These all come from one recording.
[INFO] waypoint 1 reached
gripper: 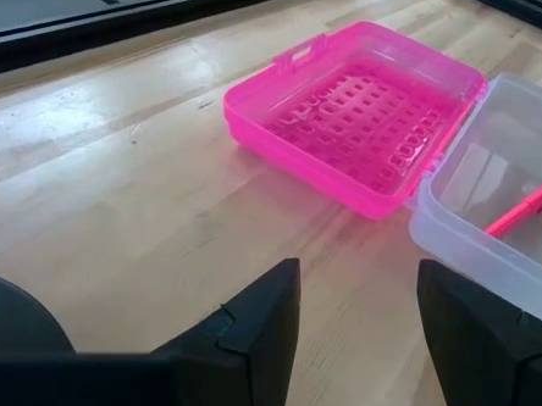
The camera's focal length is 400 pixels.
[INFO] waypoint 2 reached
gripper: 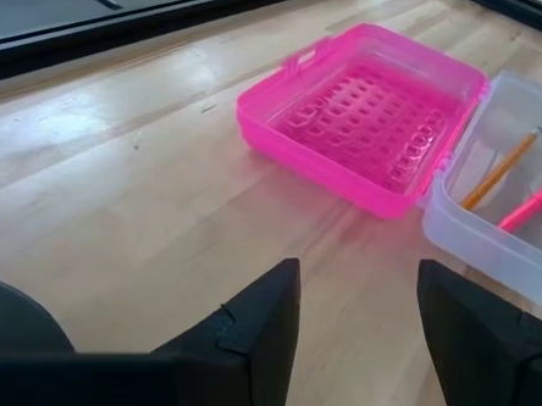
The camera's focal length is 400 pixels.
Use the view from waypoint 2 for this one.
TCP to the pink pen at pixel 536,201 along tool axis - 6.3 inches
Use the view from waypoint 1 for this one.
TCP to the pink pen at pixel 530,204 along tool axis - 6.0 inches
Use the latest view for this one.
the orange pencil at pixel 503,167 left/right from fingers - 4.7 inches right
